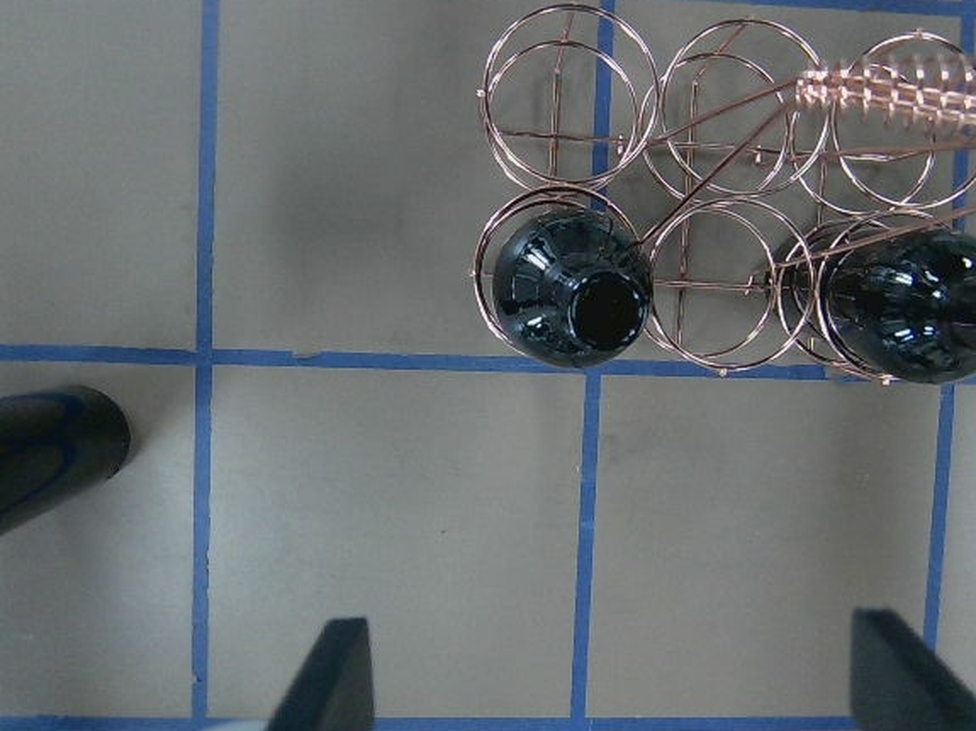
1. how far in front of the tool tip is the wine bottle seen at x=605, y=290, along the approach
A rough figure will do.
0.09 m
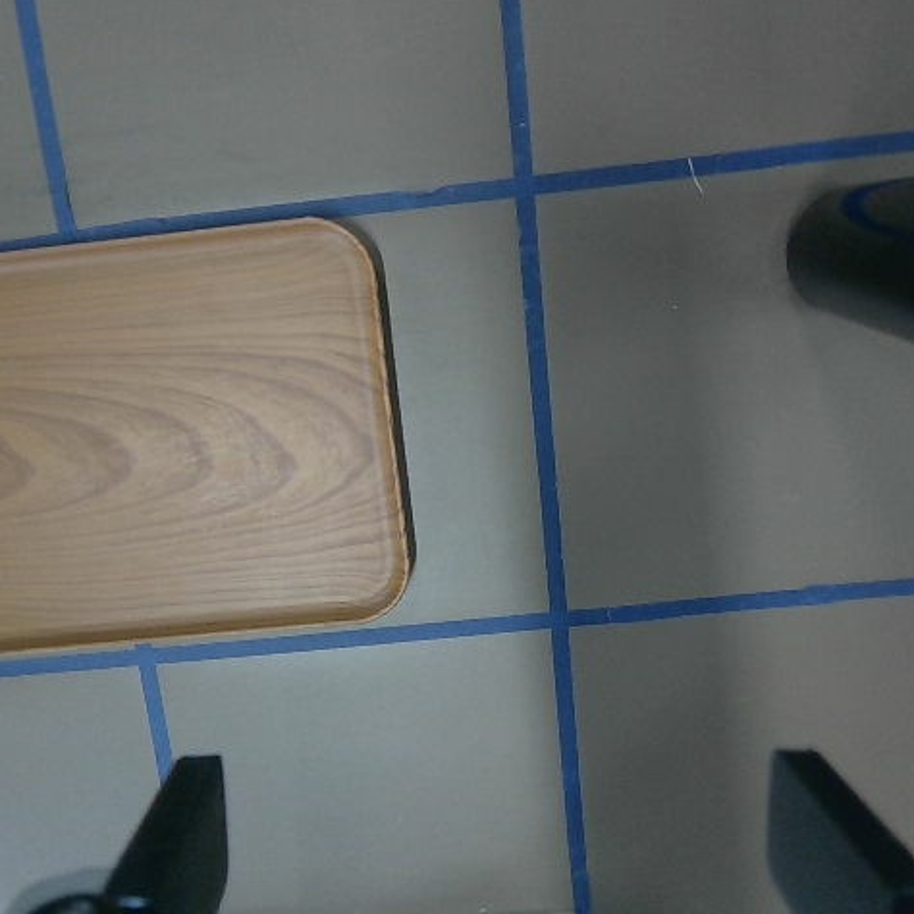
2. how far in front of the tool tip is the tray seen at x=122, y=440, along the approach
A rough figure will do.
0.34 m
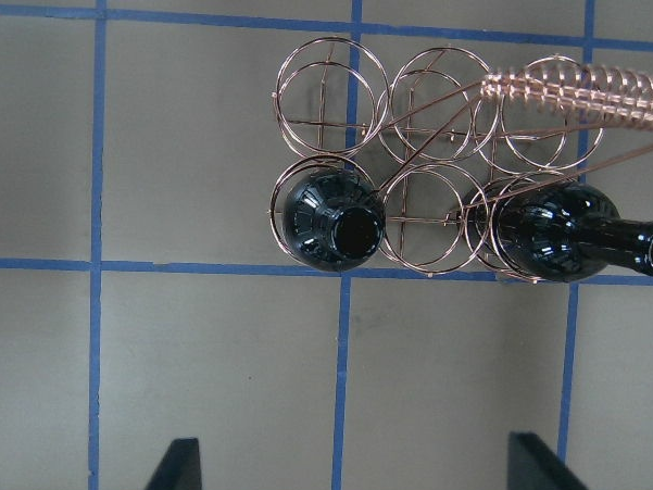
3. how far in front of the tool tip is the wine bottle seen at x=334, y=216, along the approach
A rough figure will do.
0.10 m
